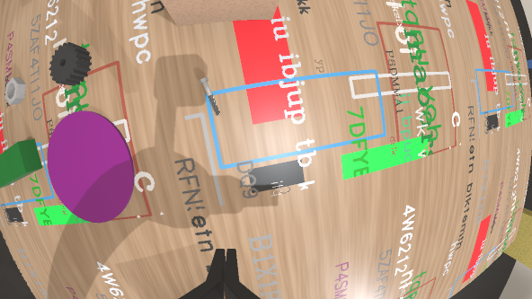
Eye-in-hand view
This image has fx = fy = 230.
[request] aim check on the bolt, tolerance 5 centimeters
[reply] no
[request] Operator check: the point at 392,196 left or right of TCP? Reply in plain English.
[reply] The point at 392,196? right.
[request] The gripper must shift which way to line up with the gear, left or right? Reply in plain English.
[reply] Left for the gear.
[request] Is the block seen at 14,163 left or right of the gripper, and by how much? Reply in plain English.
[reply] Estimate: 21.8 centimeters left.
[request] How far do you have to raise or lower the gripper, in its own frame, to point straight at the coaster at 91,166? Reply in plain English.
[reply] 3.8 centimeters up in the tool frame.
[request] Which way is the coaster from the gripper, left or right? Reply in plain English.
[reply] Left, judging by the image.
